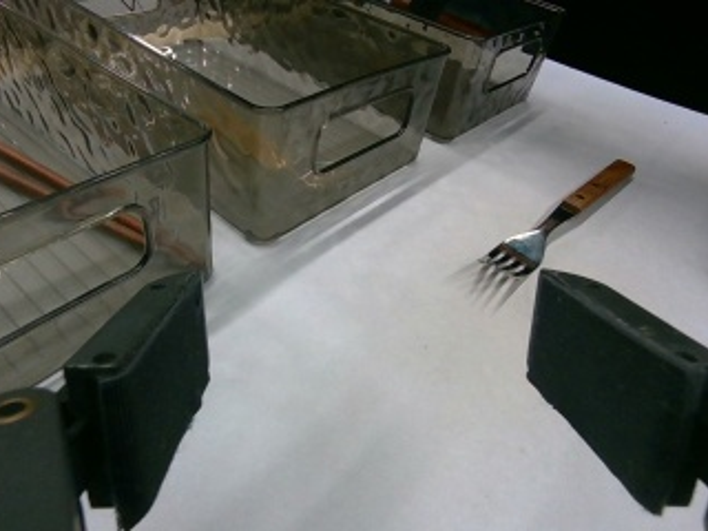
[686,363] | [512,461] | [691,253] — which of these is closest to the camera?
[686,363]

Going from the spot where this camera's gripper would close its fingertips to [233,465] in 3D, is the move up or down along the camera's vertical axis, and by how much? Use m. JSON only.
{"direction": "down", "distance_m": 0.062}

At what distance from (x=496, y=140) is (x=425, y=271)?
0.578ft

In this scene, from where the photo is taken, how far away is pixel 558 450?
191 millimetres

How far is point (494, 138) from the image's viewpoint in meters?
0.39

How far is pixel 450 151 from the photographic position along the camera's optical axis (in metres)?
0.36

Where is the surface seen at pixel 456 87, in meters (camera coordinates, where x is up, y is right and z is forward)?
(0.124, 0.071, 0.336)

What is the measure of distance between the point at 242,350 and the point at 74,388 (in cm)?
13.9

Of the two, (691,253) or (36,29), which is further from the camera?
(691,253)

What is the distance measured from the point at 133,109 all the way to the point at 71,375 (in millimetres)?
176

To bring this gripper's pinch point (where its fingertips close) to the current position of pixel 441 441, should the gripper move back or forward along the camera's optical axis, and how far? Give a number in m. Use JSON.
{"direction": "forward", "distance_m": 0.072}

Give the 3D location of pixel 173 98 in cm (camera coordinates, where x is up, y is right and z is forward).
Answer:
(8.3, -8.9, 23.3)

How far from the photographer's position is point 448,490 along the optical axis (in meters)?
0.17

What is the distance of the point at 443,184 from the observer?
0.32m

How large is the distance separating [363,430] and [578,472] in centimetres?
8.3

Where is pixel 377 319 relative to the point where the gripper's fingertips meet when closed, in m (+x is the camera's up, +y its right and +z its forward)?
(-0.018, 0.006, 0.112)

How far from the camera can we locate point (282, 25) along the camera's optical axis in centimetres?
37.0

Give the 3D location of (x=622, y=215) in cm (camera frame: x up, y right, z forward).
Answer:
(3.3, 17.9, 32.8)

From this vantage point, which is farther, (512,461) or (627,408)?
(512,461)

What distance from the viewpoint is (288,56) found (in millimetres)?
380

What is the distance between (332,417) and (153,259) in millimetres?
94

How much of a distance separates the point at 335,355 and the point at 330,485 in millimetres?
56

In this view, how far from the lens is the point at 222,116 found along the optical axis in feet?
0.70

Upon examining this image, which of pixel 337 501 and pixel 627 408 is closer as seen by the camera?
pixel 627 408

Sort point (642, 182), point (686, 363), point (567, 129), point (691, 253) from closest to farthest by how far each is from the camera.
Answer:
1. point (686, 363)
2. point (691, 253)
3. point (642, 182)
4. point (567, 129)

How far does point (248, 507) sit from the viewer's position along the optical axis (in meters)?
0.16

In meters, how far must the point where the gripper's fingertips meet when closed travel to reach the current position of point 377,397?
0.09
